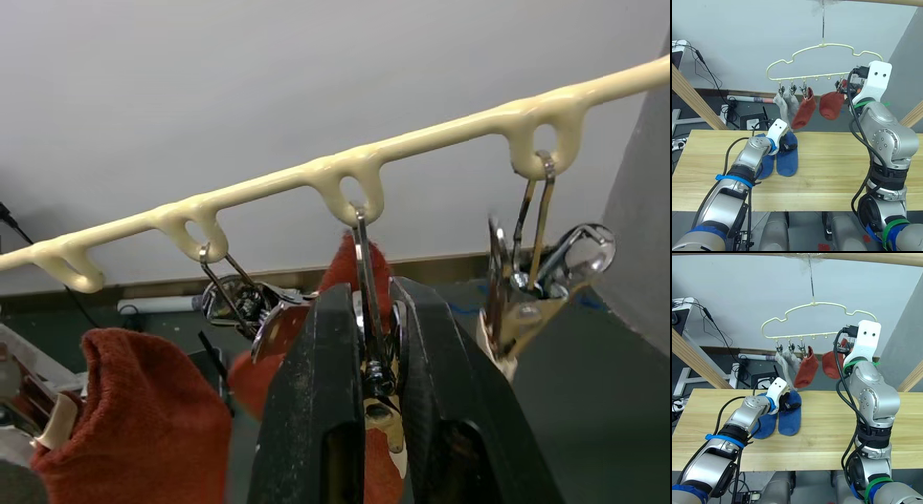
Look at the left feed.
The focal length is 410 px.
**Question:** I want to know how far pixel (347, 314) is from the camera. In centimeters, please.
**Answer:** 7.8 centimeters

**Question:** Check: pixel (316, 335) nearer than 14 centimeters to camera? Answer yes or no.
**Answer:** Yes

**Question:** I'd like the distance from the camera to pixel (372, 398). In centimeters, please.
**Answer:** 8.4 centimeters

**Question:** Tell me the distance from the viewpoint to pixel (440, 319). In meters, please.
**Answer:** 0.078 meters

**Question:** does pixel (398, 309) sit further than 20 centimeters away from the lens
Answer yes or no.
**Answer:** No

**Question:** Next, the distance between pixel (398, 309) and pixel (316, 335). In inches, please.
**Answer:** 0.8 inches

